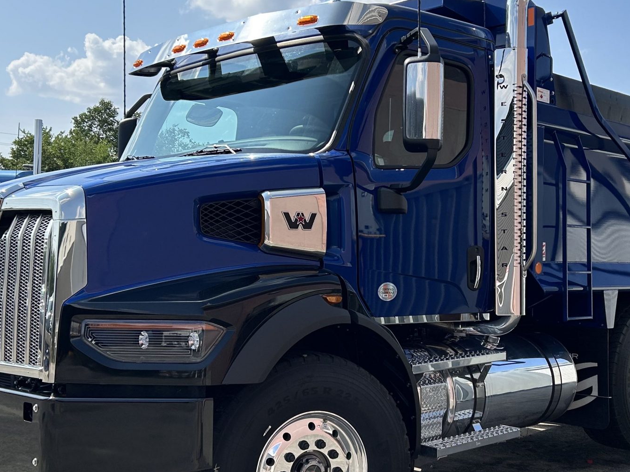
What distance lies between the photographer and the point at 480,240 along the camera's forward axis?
525 centimetres

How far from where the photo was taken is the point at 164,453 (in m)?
3.75

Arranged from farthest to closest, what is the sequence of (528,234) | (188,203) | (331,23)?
(528,234), (331,23), (188,203)

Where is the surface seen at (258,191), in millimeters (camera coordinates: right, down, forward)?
(-253, -202, 4154)

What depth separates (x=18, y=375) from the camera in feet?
12.9

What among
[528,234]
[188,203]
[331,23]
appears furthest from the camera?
[528,234]

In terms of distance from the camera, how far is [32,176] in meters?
4.56

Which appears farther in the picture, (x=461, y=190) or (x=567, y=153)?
(x=567, y=153)

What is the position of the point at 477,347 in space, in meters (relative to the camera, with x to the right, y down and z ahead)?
(0.98, 0.68, 5.47)

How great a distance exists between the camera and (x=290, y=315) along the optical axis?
4.02m

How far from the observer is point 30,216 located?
13.2 ft

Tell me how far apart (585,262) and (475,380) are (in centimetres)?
152

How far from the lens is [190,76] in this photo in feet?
17.6

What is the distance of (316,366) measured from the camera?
164 inches

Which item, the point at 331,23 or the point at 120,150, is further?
the point at 120,150

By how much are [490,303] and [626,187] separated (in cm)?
210

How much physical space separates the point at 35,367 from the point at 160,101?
2.21 m

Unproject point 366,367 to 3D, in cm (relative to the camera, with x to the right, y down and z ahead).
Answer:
(26, 66, 458)

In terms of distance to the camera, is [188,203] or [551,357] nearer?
[188,203]

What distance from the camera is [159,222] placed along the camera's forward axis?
3902 mm

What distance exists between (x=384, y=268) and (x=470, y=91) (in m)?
1.29

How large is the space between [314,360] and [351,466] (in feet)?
1.80

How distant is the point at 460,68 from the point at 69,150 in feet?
194
